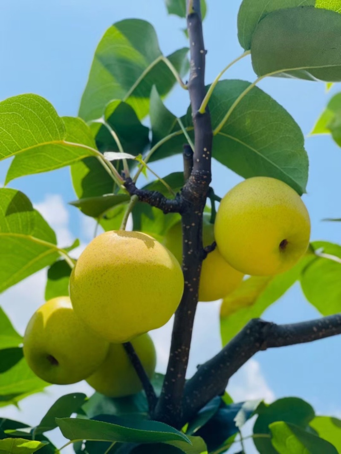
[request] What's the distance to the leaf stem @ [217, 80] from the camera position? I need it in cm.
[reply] 56.2 cm or so.
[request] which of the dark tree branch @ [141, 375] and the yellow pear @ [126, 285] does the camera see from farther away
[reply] The more distant is the dark tree branch.
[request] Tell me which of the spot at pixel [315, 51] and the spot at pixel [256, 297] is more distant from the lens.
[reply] Looks like the spot at pixel [256, 297].
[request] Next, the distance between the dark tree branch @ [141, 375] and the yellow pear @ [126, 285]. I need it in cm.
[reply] ~14.0 cm
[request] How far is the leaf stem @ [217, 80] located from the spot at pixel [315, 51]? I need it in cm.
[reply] Roughly 7.7 cm.
